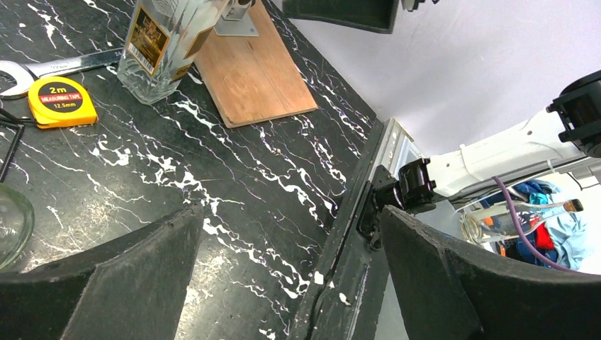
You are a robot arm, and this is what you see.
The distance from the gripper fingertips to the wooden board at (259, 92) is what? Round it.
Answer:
43 cm
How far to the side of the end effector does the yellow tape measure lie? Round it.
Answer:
Left 26 cm
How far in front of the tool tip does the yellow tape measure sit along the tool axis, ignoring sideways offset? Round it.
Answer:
19 cm
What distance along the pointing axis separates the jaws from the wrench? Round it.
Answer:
22 cm
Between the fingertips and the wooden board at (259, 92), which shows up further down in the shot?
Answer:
The fingertips
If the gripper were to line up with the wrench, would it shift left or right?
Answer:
Left
